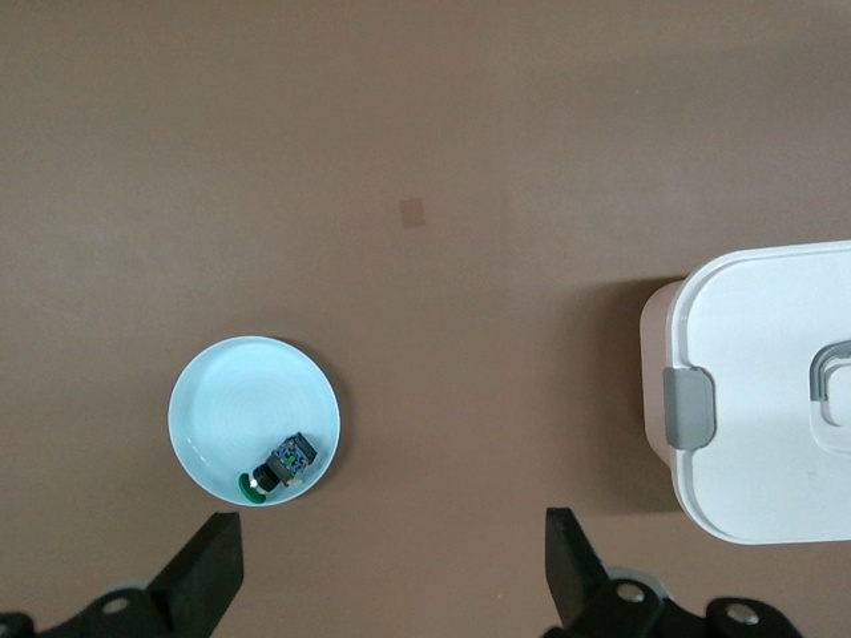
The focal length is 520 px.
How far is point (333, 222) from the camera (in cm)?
54.9
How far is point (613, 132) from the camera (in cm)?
53.6
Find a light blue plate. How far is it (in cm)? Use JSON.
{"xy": [253, 391], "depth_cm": 55.9}
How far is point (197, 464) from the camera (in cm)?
55.7
